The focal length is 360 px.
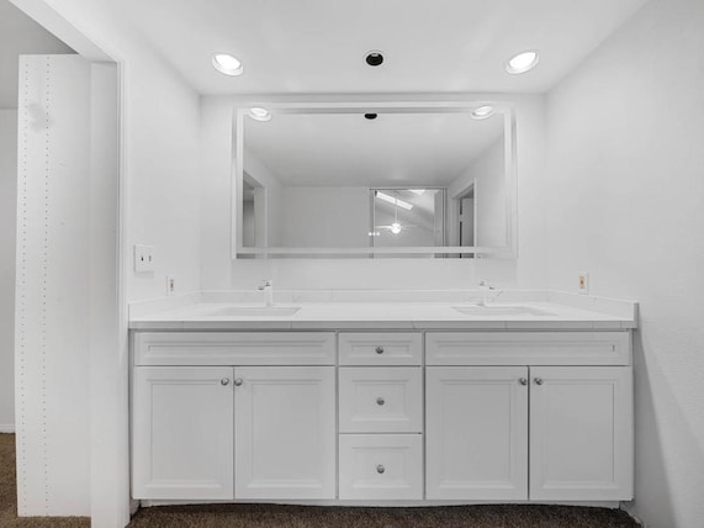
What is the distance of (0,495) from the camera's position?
1724 millimetres

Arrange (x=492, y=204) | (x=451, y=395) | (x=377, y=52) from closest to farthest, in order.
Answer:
(x=451, y=395)
(x=377, y=52)
(x=492, y=204)

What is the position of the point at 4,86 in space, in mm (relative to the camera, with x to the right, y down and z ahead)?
(-2056, -1048, 2197)

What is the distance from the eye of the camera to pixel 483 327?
1473 millimetres

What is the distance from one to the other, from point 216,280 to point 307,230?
0.61 metres

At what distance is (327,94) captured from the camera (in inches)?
83.0

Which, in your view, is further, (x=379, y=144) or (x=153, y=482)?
(x=379, y=144)

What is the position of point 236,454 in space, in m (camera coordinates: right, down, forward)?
(-0.47, 0.78, 1.49)

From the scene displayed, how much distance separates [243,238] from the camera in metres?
2.14

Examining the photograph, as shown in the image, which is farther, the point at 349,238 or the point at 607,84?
the point at 349,238

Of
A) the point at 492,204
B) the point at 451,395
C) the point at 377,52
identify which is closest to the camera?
the point at 451,395

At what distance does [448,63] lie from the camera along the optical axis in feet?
5.90

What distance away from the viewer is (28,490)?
153 centimetres

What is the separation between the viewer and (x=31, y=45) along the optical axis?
1794 mm

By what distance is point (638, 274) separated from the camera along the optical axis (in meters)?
1.44

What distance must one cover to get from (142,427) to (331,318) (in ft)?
2.92

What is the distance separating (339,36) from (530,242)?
149 cm

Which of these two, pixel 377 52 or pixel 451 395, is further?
pixel 377 52

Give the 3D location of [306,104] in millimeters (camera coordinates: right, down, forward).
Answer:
(-263, -926, 2105)

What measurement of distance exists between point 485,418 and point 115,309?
156 cm

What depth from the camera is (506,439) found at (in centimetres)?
145

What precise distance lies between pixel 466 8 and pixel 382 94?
70 cm

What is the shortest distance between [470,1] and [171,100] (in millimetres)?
1469
